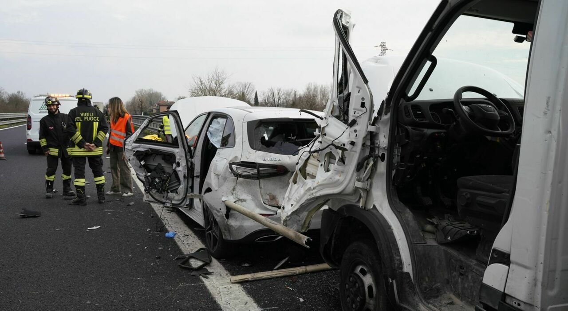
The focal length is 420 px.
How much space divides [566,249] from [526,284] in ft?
0.71

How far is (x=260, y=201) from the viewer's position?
13.5ft

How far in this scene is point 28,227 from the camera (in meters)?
5.78

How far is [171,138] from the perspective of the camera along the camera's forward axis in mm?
5992

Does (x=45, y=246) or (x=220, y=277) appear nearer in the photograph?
(x=220, y=277)

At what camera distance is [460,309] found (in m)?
2.33

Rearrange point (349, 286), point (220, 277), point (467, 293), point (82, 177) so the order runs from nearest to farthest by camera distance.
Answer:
point (467, 293) < point (349, 286) < point (220, 277) < point (82, 177)

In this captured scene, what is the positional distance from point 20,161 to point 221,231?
35.3 feet

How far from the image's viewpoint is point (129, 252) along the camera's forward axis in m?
4.82

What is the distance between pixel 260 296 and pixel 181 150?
2318 millimetres

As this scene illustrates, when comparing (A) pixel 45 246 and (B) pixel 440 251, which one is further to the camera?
(A) pixel 45 246

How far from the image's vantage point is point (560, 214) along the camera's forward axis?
1698mm

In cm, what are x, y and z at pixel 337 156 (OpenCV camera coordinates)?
(38, 0, 300)

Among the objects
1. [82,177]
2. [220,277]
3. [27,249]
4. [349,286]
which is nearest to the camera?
[349,286]

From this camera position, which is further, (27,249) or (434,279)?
(27,249)

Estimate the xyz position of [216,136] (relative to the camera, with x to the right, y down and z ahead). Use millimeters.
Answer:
(-784, -220, 4918)

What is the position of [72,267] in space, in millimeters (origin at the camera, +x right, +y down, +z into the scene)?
(-2162, 1150, 4312)

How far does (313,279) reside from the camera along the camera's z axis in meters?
4.05

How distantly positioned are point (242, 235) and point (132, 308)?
1.17m

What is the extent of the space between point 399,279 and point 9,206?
22.2 ft

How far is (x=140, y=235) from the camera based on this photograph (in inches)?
215

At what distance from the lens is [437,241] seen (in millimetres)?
2582

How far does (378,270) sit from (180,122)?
11.1ft
